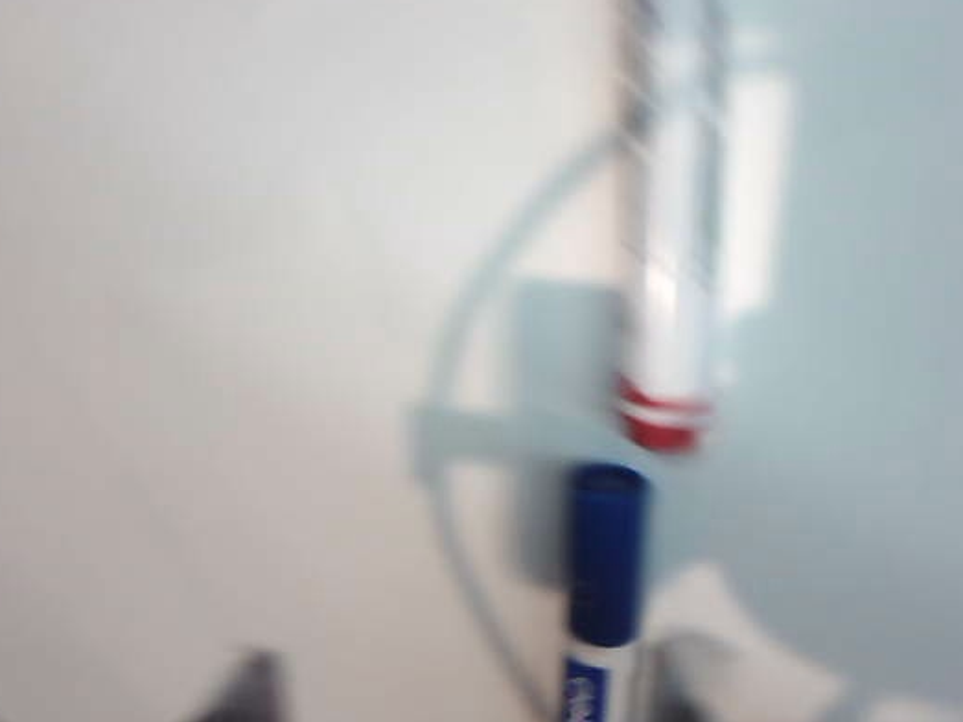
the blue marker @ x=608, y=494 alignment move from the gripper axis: 2 cm right / 2 cm down
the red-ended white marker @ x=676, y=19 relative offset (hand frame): 3 cm right / 6 cm up / 7 cm forward
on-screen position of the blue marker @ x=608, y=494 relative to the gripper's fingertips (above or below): above
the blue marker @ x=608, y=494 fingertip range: 6 cm
